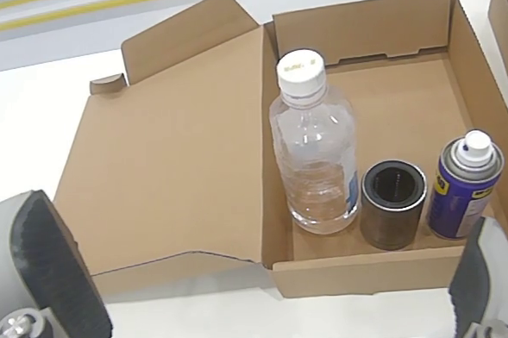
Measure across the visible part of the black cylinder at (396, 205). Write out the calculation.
True size ≈ 4.6 cm
Opposite edges: (362, 203), (423, 207)
Size in the image = √((423 - 362)² + (207 - 203)²) = 61 px
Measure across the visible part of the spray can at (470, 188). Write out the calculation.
True size ≈ 4.3 cm
Opposite edges: (436, 173), (490, 197)
Size in the image = √((490 - 436)² + (197 - 173)²) = 59 px
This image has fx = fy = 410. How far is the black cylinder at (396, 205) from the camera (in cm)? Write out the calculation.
Depth = focal length · true size / size in the image = 410 · 4.6 / 61 = 30.9 cm
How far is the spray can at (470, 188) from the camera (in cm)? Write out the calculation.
Depth = focal length · true size / size in the image = 410 · 4.3 / 59 = 29.9 cm
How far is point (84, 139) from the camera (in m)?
0.523
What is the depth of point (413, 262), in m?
0.302
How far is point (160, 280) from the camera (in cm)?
33.6
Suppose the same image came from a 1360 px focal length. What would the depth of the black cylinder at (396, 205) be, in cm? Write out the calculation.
Depth = focal length · true size / size in the image = 1360 · 4.6 / 61 = 102.6 cm
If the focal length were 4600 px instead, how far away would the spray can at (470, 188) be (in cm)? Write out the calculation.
Depth = focal length · true size / size in the image = 4600 · 4.3 / 59 = 335.3 cm
